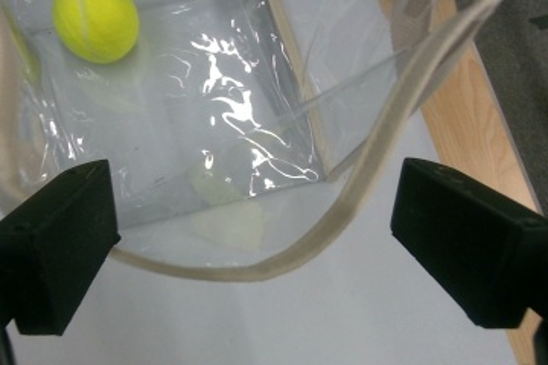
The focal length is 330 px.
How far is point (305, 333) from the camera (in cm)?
29.4
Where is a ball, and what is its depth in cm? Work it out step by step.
Position in the image: (96, 28)
Edge pixels: (57, 31), (137, 31)
Size in pixels = 137 − 57 = 80 px
True size ≈ 6.4 cm
Distance from the camera = focal length × true size / size in pixels = 330 × 6.4 / 80 = 26.4 cm
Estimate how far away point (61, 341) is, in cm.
27.7
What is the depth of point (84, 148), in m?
0.298
